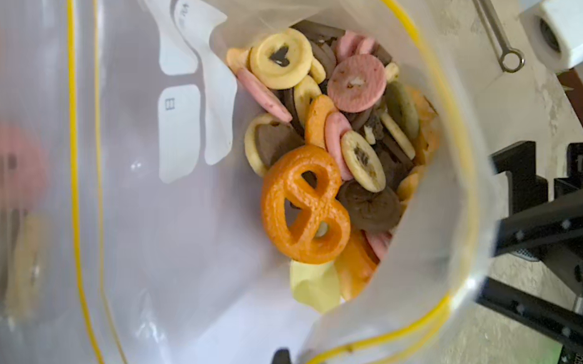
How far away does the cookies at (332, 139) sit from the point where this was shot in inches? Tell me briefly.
I'd say 7.0 inches.

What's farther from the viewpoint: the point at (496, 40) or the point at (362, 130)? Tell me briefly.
The point at (496, 40), by depth.

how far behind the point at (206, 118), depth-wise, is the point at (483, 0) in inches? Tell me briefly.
Estimated 7.3 inches.

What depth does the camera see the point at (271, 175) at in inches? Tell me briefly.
Approximately 6.8 inches.

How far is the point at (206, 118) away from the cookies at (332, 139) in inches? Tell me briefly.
About 2.2 inches apart.

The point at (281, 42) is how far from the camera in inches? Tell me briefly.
Roughly 7.0 inches.

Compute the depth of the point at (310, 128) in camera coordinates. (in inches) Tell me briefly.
Its depth is about 7.1 inches.

